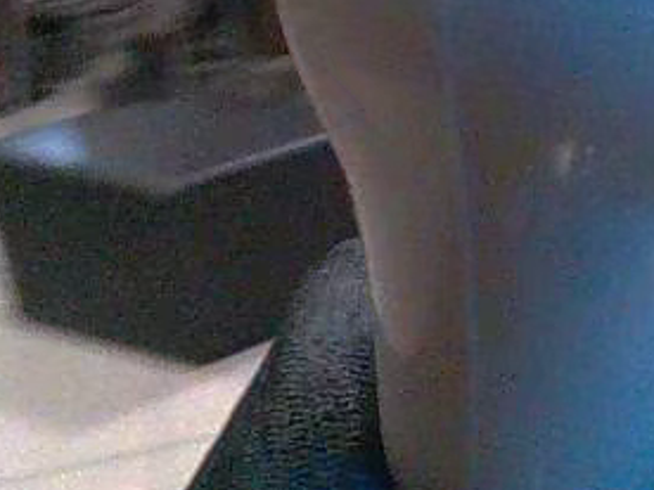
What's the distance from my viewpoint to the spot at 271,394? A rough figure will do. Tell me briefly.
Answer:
Along the camera's viewing axis, the spot at 271,394 is 3 inches out.
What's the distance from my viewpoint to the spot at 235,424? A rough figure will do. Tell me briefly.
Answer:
Along the camera's viewing axis, the spot at 235,424 is 3 inches out.
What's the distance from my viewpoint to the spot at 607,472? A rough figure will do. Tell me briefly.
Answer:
Along the camera's viewing axis, the spot at 607,472 is 2 inches out.
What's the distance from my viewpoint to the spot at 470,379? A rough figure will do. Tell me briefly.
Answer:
Along the camera's viewing axis, the spot at 470,379 is 2 inches out.
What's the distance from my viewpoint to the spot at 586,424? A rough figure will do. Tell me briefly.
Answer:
Along the camera's viewing axis, the spot at 586,424 is 2 inches out.
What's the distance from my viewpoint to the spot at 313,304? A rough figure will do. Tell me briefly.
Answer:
Along the camera's viewing axis, the spot at 313,304 is 3 inches out.
